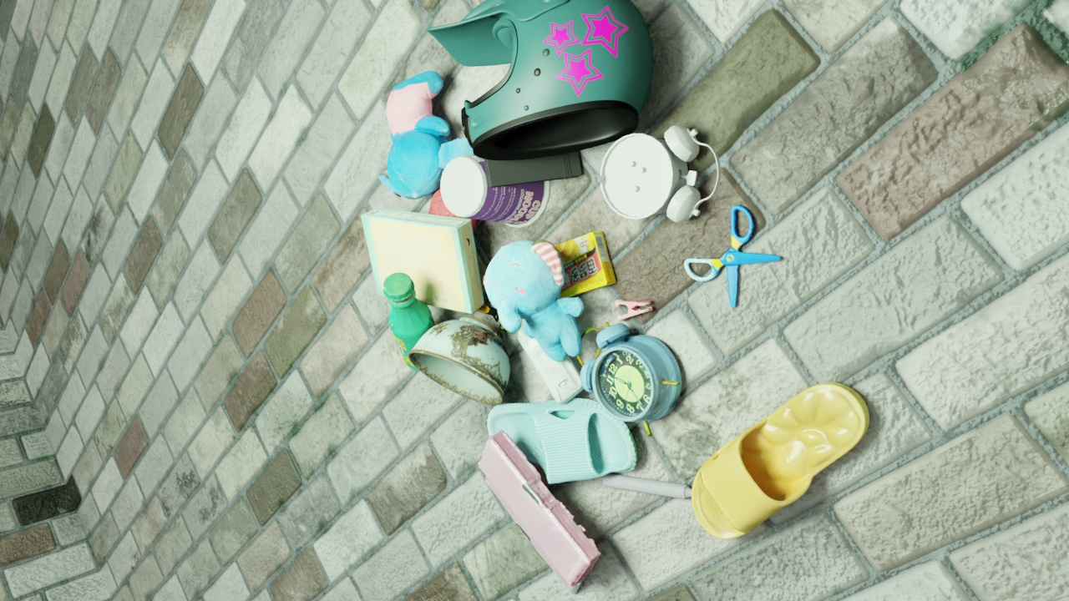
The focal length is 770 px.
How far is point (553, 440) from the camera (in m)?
1.077
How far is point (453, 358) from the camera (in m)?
1.119
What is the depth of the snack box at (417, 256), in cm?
118.8
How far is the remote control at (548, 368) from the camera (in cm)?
110.5
